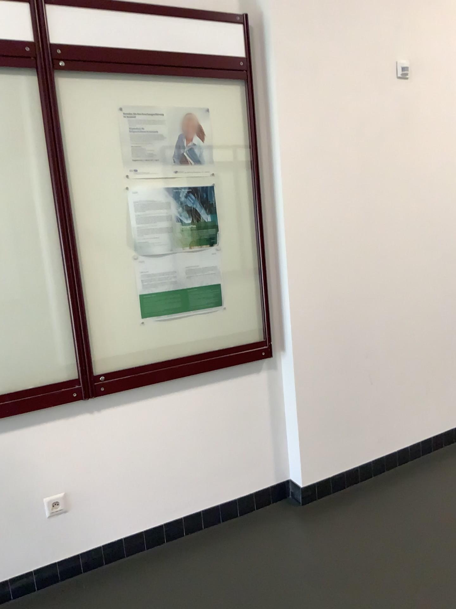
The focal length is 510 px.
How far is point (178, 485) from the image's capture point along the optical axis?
2.45m

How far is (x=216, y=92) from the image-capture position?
7.57 ft

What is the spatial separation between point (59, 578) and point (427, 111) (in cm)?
298

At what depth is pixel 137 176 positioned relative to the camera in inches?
85.9

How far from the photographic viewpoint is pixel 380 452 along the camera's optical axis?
291 centimetres

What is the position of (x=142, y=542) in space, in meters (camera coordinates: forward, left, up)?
(2.37, 0.40, -1.12)

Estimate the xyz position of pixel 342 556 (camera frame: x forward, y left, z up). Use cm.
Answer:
(221, -49, -110)

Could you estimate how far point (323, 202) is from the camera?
2.55m

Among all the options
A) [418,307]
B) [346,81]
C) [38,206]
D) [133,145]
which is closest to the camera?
[38,206]

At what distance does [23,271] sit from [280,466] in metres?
1.63

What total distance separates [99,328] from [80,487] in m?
0.71

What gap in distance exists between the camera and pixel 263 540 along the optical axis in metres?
2.37

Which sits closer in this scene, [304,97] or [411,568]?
[411,568]

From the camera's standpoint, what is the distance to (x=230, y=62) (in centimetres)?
229

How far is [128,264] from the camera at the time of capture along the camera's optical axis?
2.20 metres

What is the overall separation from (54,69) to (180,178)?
65 cm

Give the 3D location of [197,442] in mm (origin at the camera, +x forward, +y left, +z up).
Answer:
(2475, 155, -679)

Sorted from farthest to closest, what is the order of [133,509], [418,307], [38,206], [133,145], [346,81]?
[418,307], [346,81], [133,509], [133,145], [38,206]

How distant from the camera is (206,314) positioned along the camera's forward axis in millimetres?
2410

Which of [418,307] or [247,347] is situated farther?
[418,307]

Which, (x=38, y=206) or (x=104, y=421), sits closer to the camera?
(x=38, y=206)

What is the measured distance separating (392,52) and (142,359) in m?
2.03

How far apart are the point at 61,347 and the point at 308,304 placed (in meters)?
1.20
